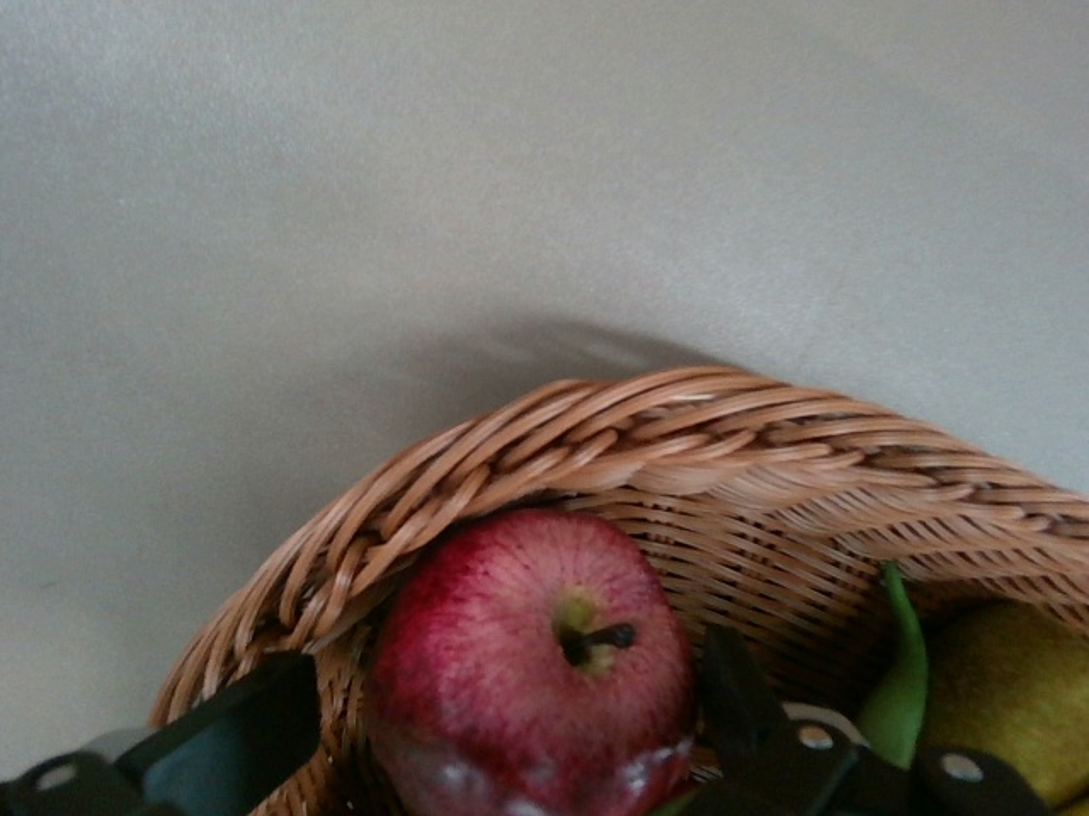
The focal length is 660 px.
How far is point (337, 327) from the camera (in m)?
0.176
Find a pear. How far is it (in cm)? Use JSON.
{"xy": [1021, 682], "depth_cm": 16.6}
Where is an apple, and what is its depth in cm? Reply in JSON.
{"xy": [530, 663], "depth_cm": 12.5}
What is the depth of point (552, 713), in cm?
12.2
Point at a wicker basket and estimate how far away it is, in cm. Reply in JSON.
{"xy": [681, 434], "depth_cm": 13.4}
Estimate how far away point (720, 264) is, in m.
0.184
